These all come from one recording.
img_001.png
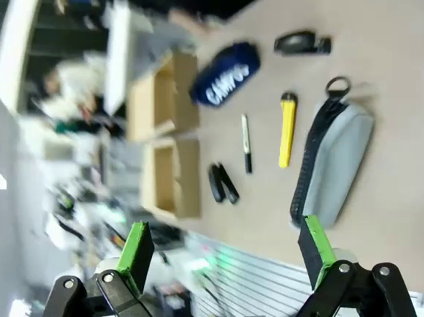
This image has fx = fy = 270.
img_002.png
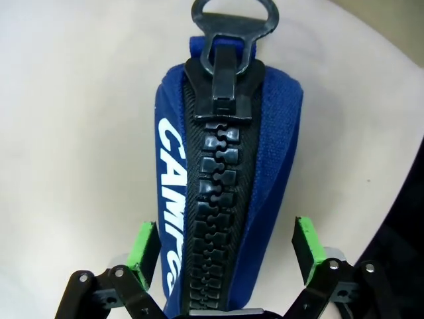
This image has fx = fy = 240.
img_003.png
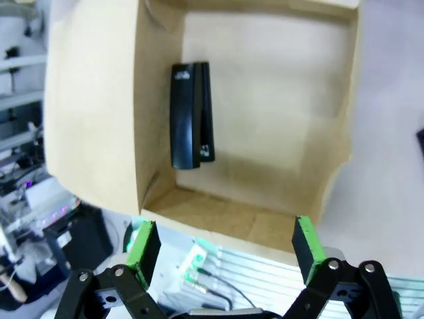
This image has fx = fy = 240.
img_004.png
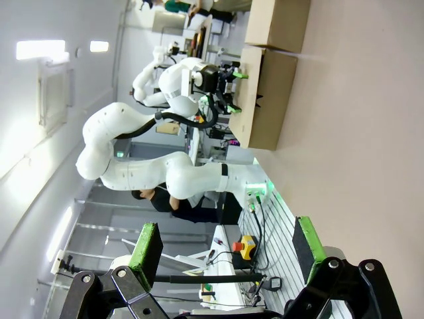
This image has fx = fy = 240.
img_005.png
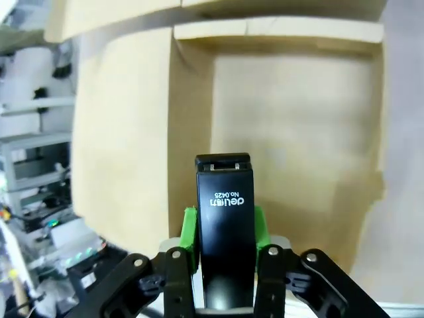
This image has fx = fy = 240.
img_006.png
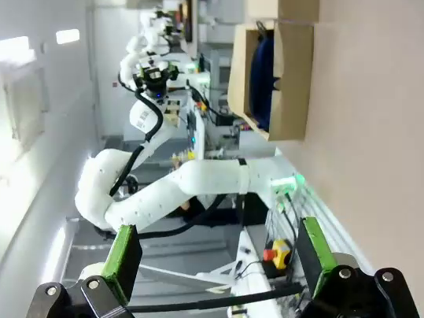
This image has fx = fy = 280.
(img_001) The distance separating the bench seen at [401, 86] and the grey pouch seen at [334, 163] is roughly 0.16m.
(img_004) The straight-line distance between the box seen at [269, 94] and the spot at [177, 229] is 3.84m.
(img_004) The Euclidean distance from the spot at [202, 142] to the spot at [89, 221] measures 2.39m.
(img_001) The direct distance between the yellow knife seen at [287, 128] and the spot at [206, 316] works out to 0.94m.
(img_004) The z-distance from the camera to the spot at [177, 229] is 4.08m.
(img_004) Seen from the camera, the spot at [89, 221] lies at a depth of 3.49m.
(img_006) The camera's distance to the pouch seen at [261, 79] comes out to 0.60m.
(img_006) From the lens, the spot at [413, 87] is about 0.29m away.
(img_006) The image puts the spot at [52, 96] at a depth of 3.14m.
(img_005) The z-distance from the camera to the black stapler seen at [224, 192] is 0.11m.
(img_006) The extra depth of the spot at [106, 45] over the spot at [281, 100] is 4.55m.
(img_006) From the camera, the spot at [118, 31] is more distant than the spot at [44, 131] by 2.17m.
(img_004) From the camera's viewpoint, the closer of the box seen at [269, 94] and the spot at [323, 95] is the spot at [323, 95].
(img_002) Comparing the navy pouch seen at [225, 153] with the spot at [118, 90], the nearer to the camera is the navy pouch seen at [225, 153].
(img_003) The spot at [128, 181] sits 0.24m from the camera.
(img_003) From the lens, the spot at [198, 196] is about 0.31m away.
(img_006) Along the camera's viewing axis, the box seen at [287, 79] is 0.53m out.
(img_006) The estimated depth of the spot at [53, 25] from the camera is 3.02m.
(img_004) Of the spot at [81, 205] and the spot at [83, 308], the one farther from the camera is the spot at [81, 205].
